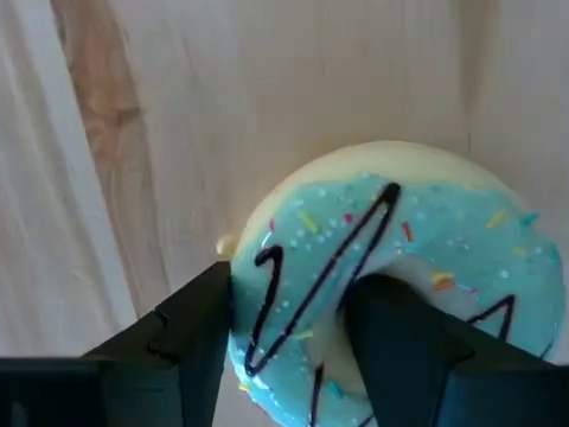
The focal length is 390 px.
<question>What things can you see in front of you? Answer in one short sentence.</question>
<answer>I see a donut with light blue icing, dark zigzag lines and sprinkles on a light wooden surface, and my black gripper fingers.</answer>
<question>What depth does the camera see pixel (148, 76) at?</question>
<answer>The picture puts pixel (148, 76) at a depth of 0.100 m.</answer>
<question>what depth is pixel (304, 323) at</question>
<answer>The distance between the lens and pixel (304, 323) is 0.093 m.</answer>
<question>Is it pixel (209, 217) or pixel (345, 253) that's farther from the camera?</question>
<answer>Between pixel (209, 217) and pixel (345, 253), the object deeper in the scene is pixel (209, 217).</answer>
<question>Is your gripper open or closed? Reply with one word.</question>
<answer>Open</answer>
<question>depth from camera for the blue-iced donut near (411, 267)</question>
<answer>The z-distance from the camera to the blue-iced donut near (411, 267) is 0.092 m.</answer>
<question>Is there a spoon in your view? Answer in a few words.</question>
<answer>No, there's no spoon.</answer>
